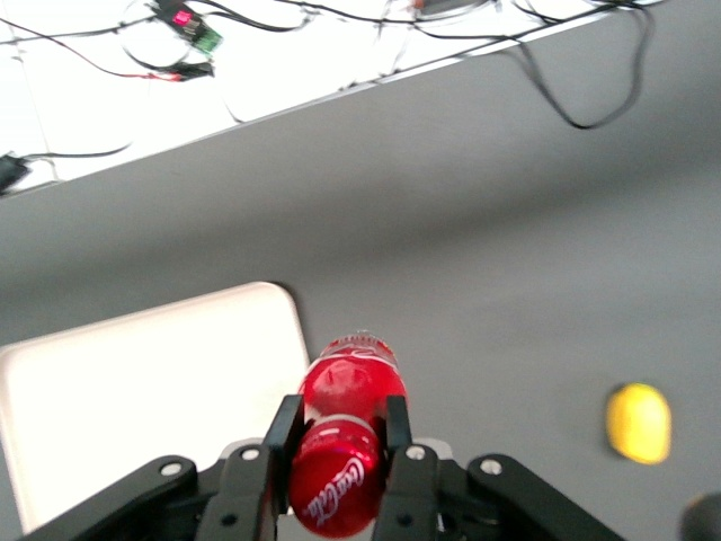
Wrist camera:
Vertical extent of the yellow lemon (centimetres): 4
